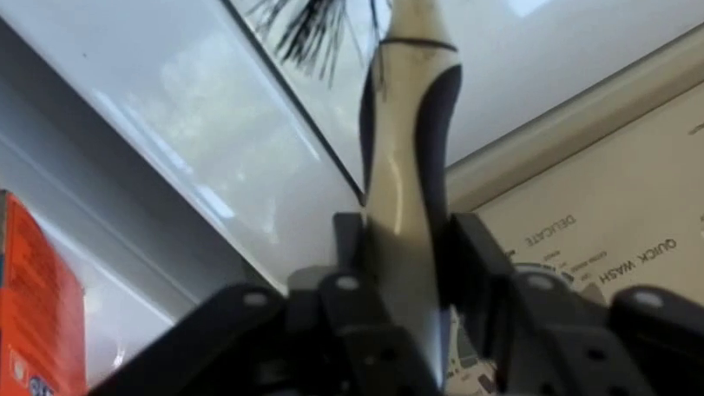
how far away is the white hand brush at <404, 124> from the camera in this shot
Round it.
16 centimeters
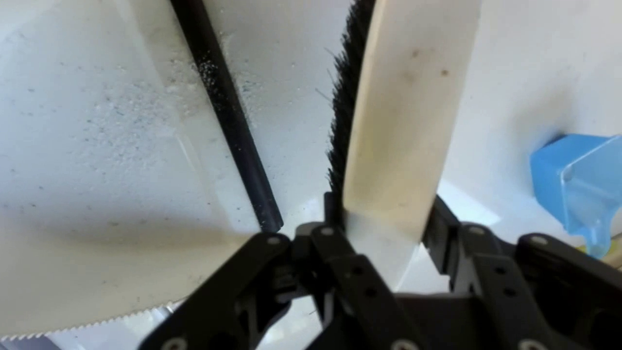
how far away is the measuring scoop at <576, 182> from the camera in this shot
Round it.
31 centimeters
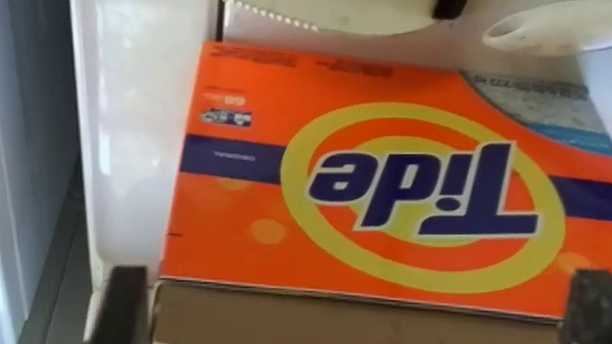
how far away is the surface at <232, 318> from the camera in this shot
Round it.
30 centimeters
